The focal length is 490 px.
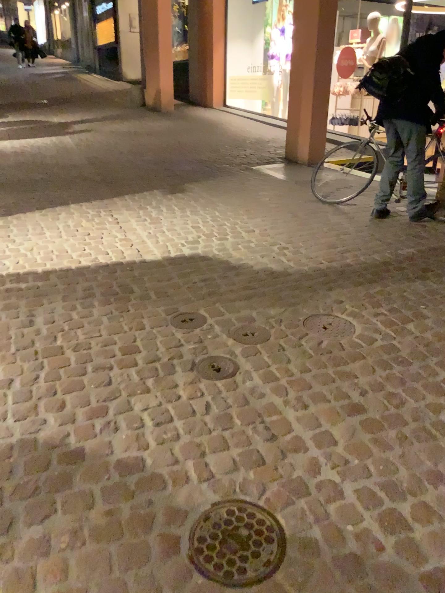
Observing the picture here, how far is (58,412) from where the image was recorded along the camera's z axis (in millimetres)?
1946

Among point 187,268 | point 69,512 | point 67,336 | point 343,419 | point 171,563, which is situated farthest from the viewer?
point 187,268

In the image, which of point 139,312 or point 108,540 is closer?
point 108,540

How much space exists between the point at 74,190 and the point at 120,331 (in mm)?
2692

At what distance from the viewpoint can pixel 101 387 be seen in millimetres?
2104

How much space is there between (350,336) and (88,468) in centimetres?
146

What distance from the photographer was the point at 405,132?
3906 millimetres

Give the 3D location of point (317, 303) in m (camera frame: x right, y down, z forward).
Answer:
(0.55, 0.04, 2.87)

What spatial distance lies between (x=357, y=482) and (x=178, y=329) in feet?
3.98

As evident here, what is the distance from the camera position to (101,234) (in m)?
3.80

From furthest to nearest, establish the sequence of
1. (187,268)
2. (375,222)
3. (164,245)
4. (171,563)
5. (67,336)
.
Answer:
1. (375,222)
2. (164,245)
3. (187,268)
4. (67,336)
5. (171,563)

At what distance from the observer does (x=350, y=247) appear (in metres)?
3.69

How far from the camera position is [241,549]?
145cm

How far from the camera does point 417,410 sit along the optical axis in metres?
2.02

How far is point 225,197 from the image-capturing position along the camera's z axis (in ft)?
15.5

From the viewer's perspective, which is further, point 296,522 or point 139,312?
point 139,312

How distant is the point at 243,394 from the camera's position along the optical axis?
6.88ft

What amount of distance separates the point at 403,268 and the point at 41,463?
2.58m

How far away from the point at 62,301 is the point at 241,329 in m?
1.03

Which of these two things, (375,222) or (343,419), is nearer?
(343,419)

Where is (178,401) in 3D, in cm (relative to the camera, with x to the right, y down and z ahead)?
(-18, 43, 204)

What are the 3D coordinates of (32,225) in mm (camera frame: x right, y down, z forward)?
(-1525, -574, 3950)

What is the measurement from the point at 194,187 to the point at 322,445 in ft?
11.7
